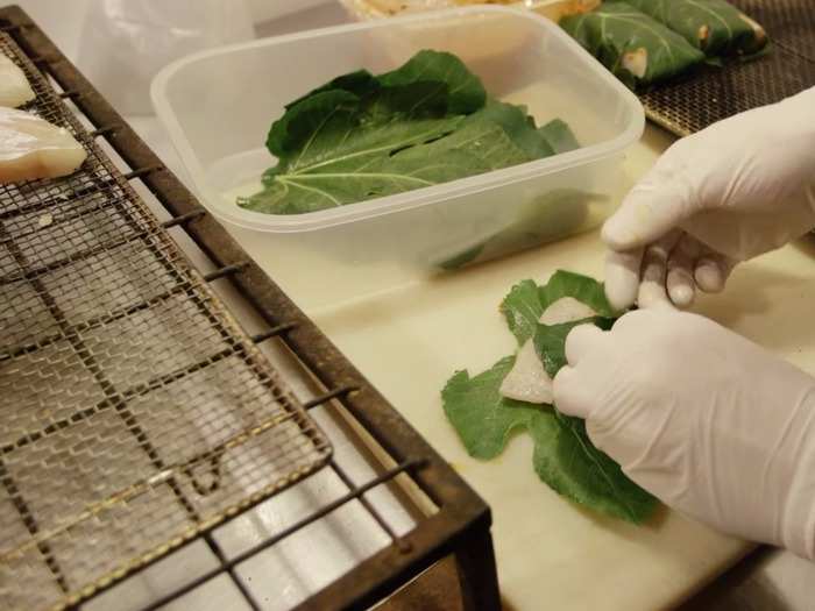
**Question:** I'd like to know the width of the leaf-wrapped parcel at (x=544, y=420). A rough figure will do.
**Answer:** 5 in

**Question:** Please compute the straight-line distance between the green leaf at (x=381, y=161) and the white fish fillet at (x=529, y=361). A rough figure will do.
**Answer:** 8 in

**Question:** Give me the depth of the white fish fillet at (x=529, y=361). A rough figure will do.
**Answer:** 29 in

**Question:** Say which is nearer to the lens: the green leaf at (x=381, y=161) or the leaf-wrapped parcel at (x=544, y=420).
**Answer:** the leaf-wrapped parcel

